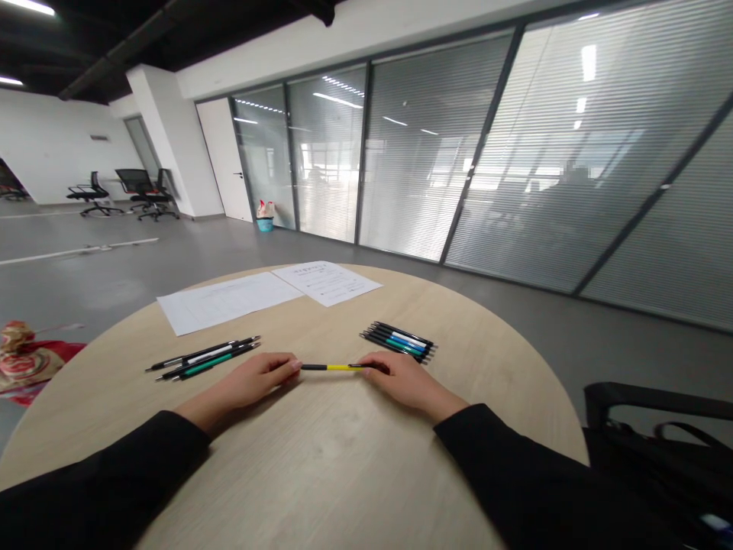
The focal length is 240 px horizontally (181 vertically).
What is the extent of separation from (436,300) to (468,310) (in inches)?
3.32

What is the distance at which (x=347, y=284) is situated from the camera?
72.5cm

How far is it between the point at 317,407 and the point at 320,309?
0.286 meters

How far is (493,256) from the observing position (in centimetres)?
306.6

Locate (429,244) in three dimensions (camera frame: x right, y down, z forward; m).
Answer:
(1.484, -0.972, 6.012)

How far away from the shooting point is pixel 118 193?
4323 mm

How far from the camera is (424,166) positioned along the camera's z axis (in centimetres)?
665.3

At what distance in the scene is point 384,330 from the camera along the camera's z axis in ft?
1.728

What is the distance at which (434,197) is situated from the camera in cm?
675.0

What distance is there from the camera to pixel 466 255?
9.580ft

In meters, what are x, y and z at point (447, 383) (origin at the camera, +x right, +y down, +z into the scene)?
(0.131, 0.236, 0.413)

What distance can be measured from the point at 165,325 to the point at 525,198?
6561 mm

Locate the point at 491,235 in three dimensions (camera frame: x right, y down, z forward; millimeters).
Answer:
(1794, -749, 3702)

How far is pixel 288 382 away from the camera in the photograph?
0.375 m

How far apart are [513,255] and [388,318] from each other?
318.3 cm

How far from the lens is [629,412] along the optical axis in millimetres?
610
